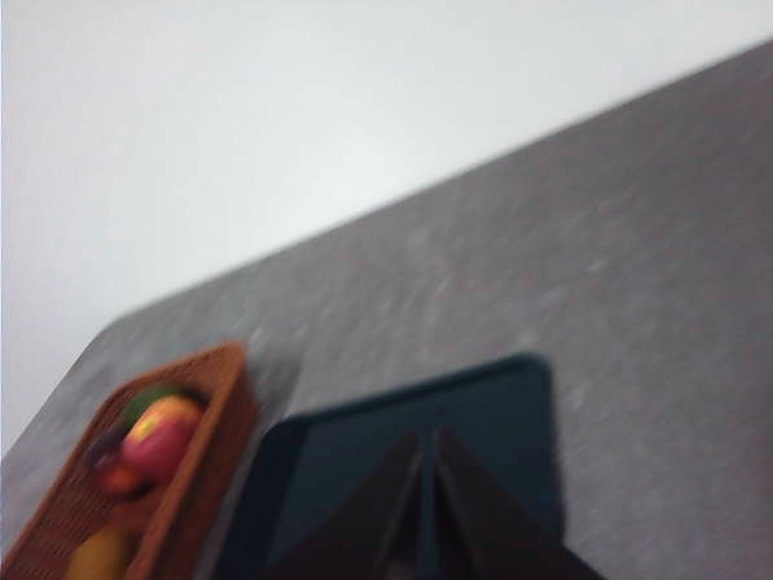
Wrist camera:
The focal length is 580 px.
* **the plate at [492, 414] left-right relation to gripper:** Right
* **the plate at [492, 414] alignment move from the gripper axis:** 0.05 m to the right / 0.15 m down
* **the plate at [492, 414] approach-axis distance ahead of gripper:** 0.26 m
